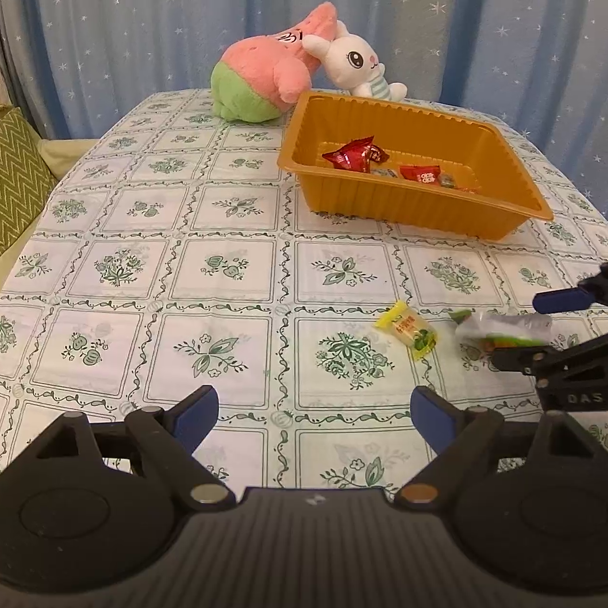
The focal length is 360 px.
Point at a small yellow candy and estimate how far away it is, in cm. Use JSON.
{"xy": [406, 331], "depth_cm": 24.9}
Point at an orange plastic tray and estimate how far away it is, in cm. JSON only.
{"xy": [502, 146], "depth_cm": 37.4}
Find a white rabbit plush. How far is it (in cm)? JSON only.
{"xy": [363, 63], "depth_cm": 44.8}
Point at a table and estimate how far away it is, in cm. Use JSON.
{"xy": [132, 268], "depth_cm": 28.2}
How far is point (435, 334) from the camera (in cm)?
26.3
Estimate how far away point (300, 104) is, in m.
0.38
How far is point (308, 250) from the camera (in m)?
0.31
